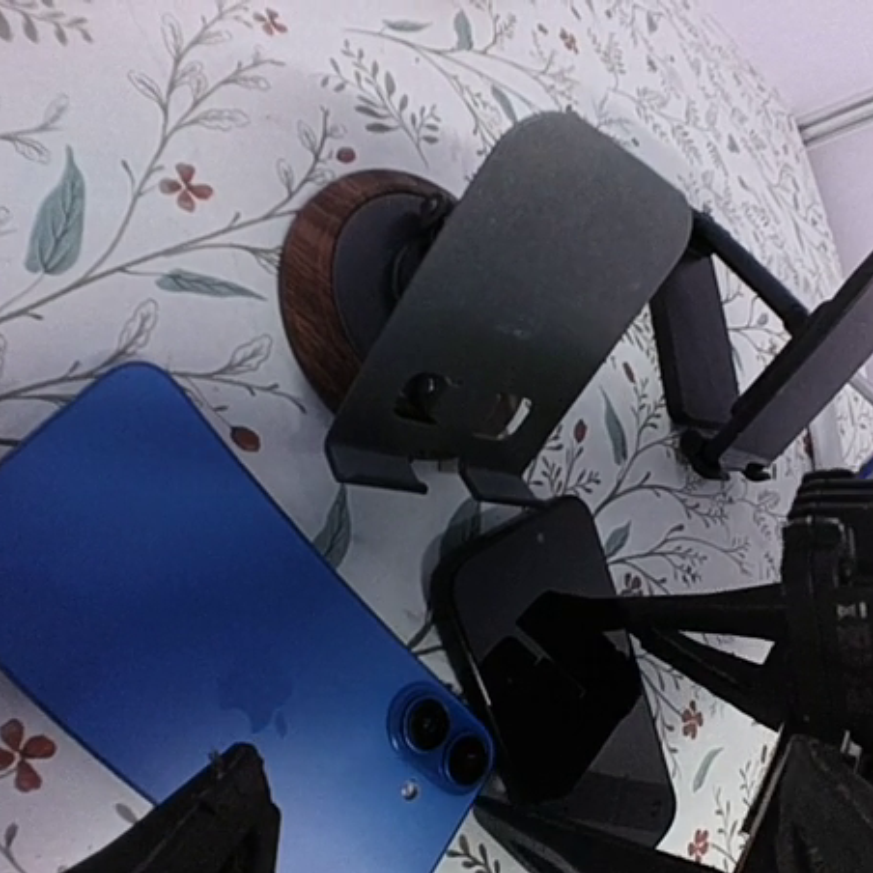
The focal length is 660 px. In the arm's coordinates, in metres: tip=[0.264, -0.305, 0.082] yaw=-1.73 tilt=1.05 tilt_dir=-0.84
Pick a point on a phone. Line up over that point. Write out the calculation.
Phone: at (120, 568)
Spot straight below the gripper: (305, 736)
Error right in the image ≈ -0.046 m
Error up in the image ≈ 0.034 m
Image right, in the arm's axes = (cos(yaw), sin(yaw)) = (cos(-1.73), sin(-1.73)) = (-0.159, -0.987)
Image up, in the arm's axes = (-sin(yaw), cos(yaw)) = (0.987, -0.159)
Move = error right × image right + error up × image up = -0.046 × (-0.159, -0.987) + 0.034 × (0.987, -0.159) = (0.041, 0.040) m
Target = tip + move = (0.264, -0.305) + (0.041, 0.040) = (0.305, -0.265) m
Length of the move = √(0.041² + 0.040²) = 0.057 m
Lined up already (within 0.02 m)? 0.057 ≥ 0.02, so no
